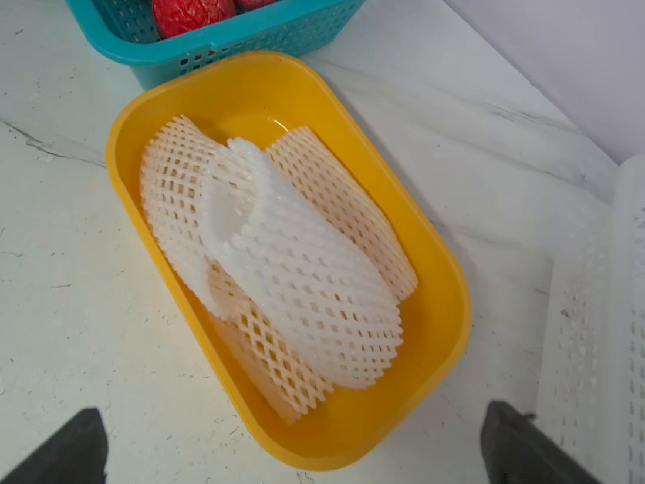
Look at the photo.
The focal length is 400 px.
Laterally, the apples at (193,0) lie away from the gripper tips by 7.7 centimeters left.
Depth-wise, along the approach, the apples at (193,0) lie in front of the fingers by 27.5 centimeters.
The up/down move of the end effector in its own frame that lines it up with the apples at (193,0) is 8.1 centimeters up.
